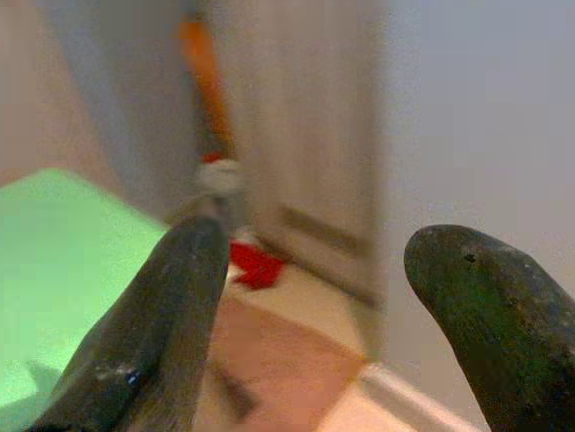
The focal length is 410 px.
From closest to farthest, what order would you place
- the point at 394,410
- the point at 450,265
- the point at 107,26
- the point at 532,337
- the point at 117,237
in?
the point at 532,337, the point at 450,265, the point at 117,237, the point at 394,410, the point at 107,26

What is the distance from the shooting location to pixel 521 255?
0.242 ft

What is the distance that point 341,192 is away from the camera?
80.2cm

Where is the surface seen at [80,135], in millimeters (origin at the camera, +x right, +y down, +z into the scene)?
(-480, -186, 942)

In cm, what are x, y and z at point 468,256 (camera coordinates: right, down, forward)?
(3.4, 0.8, 7.7)

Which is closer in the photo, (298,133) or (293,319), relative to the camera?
(298,133)

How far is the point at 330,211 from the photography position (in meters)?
0.837

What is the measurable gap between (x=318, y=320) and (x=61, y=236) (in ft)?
2.057

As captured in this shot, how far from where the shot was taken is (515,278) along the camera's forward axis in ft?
0.222

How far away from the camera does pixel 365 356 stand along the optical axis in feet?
2.855

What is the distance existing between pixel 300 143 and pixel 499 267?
762mm

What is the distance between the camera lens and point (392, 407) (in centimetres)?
77.3

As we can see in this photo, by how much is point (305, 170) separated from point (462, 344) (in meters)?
0.765

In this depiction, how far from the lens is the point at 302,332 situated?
0.928m

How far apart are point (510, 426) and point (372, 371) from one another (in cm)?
80.9

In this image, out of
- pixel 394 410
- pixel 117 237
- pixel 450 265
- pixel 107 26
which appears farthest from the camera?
pixel 107 26

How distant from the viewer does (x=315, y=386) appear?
842 millimetres

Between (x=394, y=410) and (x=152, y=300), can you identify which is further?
(x=394, y=410)

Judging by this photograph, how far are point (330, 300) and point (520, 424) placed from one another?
0.937m

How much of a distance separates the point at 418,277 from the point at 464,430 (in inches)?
27.34

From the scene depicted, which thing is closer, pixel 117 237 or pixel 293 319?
pixel 117 237

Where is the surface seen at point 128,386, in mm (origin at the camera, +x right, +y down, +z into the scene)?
(-21, 23, 54)

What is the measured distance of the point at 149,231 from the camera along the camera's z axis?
17.70 inches
